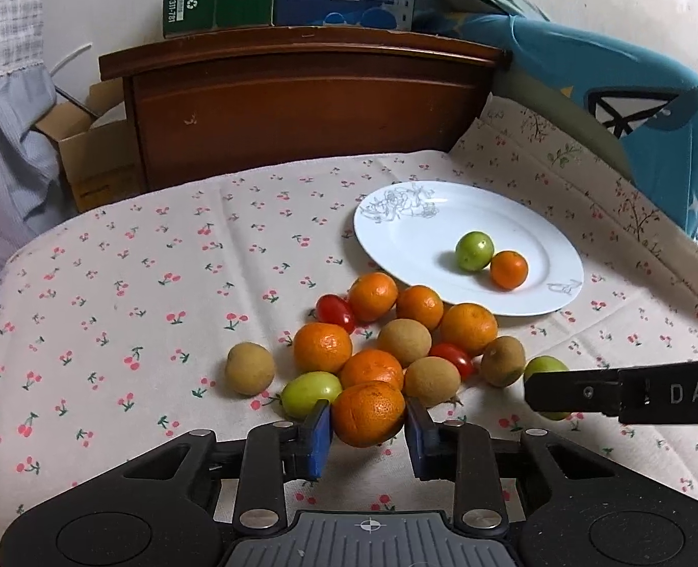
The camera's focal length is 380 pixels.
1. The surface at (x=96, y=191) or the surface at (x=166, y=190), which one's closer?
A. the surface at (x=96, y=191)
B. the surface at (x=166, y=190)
B
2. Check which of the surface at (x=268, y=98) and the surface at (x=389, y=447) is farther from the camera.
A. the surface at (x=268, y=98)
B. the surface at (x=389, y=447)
A
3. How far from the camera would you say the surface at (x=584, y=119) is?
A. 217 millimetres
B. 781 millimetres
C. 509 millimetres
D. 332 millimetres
D
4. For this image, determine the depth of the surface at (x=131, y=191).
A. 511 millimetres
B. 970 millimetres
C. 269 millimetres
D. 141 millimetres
A
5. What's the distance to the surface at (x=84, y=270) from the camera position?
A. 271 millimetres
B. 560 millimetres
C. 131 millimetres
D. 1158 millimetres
A
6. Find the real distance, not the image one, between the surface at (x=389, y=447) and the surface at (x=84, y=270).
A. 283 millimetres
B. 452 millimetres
A
